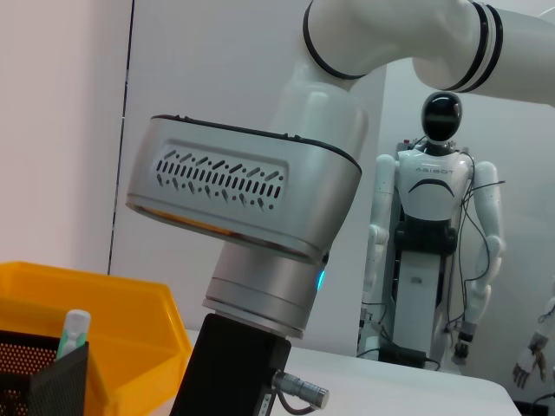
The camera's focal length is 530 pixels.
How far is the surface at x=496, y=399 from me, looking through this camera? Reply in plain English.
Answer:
About 0.64 m from the camera.
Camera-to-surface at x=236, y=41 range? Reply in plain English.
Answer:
It's 0.79 m away.
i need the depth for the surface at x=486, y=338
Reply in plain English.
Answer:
2.50 m, roughly.
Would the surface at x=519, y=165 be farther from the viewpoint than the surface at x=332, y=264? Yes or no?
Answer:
yes
